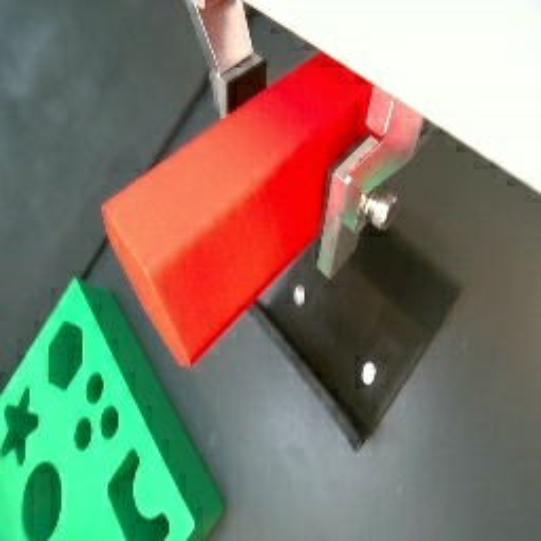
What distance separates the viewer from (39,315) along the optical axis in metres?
0.403

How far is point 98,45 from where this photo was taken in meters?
0.358

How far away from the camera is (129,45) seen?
14.38 inches

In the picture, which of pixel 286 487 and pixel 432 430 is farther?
pixel 286 487

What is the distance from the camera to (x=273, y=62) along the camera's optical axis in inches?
14.61

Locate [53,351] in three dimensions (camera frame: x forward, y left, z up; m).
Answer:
(0.347, 0.222, -0.063)

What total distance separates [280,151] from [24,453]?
37.9cm

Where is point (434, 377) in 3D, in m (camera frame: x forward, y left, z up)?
(0.250, -0.130, -0.060)

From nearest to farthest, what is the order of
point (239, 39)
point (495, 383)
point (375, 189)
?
point (375, 189) < point (239, 39) < point (495, 383)

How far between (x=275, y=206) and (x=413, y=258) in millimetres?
197

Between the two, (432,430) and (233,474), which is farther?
(233,474)

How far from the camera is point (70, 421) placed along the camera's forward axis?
0.311m

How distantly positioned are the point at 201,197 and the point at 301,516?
23.7cm

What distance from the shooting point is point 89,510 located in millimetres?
283

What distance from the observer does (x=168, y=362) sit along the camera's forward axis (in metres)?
0.342

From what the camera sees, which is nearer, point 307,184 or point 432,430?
point 307,184

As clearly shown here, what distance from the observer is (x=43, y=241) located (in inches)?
15.21

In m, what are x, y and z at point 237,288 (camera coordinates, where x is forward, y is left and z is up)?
(0.114, 0.009, -0.004)

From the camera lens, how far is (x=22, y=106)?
0.353 metres

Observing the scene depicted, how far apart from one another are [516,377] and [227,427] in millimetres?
230

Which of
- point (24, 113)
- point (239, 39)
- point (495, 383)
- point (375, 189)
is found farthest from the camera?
point (24, 113)

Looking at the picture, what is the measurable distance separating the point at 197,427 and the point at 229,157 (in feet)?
0.828
